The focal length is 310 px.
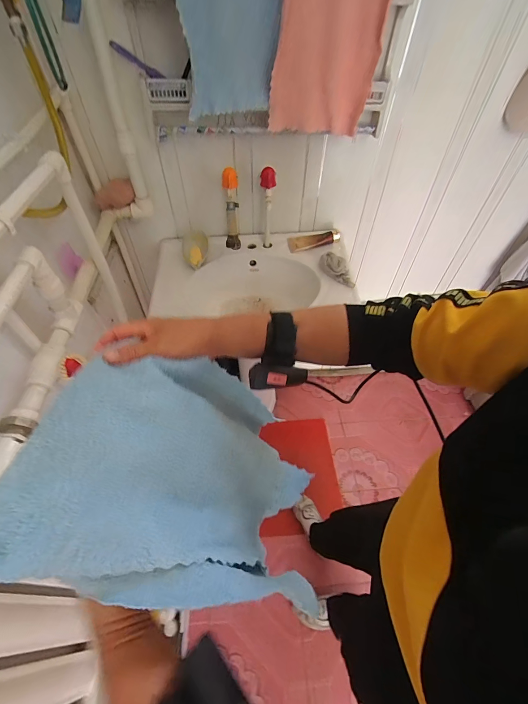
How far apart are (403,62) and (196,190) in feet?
2.15

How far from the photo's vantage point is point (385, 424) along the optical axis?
4.742 feet

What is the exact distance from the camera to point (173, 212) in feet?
3.15

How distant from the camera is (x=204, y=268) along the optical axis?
97.9cm

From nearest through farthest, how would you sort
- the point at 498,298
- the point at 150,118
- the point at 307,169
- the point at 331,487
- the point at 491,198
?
1. the point at 498,298
2. the point at 150,118
3. the point at 307,169
4. the point at 491,198
5. the point at 331,487

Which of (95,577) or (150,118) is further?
(150,118)

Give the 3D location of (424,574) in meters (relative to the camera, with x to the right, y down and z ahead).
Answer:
(0.134, 0.185, 0.258)

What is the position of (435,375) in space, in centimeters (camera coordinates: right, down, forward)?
(17.6, 2.4, 31.6)

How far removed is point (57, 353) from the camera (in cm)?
57.6

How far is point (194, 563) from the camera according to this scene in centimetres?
26.9

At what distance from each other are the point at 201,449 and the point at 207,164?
2.689ft

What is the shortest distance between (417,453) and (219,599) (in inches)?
52.89

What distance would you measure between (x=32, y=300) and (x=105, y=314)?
0.33 metres

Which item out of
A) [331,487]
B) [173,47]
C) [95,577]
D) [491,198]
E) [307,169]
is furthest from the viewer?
[331,487]

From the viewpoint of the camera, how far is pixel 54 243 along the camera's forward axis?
2.219ft

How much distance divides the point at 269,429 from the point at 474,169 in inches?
46.66

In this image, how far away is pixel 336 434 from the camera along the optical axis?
1429 millimetres

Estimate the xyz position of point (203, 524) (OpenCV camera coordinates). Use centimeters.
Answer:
(-6.5, 18.4, 32.9)

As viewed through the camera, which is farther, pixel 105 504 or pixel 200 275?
pixel 200 275

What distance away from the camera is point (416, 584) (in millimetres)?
257

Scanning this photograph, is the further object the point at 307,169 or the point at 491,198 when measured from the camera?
the point at 491,198

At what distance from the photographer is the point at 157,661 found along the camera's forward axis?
0.26m

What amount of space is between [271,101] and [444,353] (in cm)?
70.7
